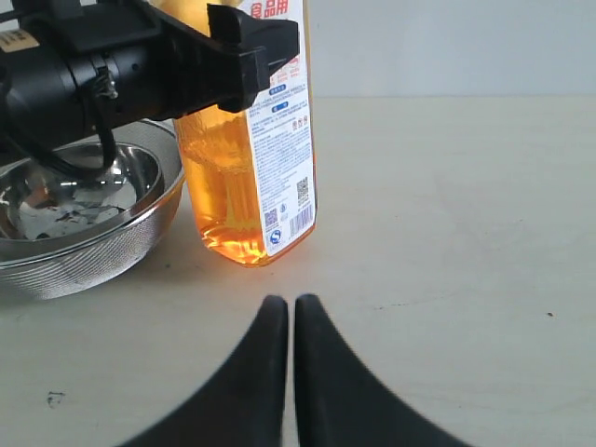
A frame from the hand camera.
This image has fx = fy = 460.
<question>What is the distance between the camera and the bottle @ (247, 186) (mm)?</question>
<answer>I'd say 295 millimeters.</answer>
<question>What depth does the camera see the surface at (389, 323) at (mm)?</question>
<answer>Looks like 316 millimeters.</answer>
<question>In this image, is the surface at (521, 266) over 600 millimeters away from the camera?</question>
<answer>No</answer>
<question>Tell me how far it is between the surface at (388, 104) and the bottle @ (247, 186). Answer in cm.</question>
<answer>Just about 39.7 centimeters.</answer>
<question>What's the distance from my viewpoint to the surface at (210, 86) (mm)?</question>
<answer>That's 226 millimeters.</answer>
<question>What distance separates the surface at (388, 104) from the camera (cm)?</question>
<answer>Looks like 63.6 centimeters.</answer>
